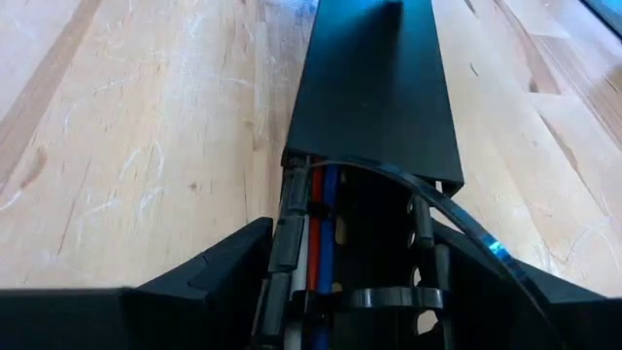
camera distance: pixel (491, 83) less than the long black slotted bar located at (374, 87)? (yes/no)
no

